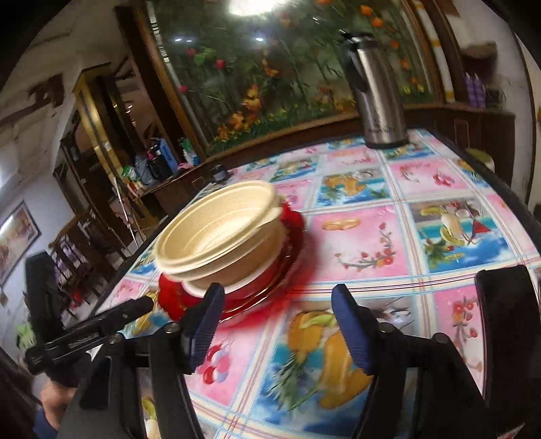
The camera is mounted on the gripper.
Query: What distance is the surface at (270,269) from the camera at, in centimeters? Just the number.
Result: 19.7
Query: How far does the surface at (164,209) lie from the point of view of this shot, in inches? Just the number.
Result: 70.7
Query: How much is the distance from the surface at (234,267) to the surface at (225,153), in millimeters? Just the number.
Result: 1458
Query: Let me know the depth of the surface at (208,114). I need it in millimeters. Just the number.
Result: 1376
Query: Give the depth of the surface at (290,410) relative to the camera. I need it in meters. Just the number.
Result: 0.117
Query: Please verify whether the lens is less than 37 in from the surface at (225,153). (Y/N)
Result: N
